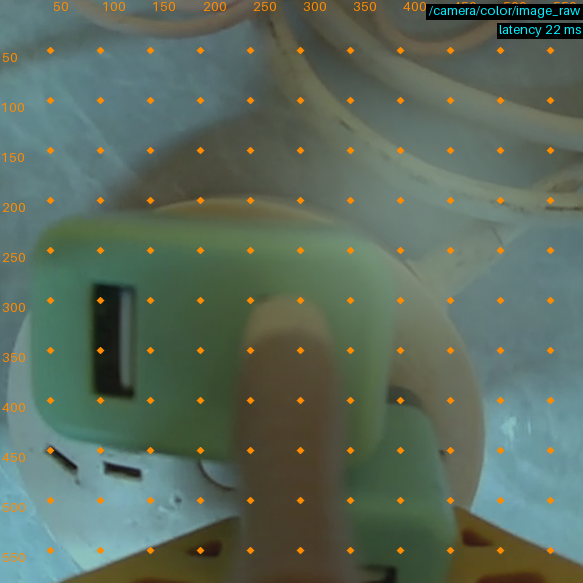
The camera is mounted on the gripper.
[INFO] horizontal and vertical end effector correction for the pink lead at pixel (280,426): left: 7 millimetres / up: 42 millimetres
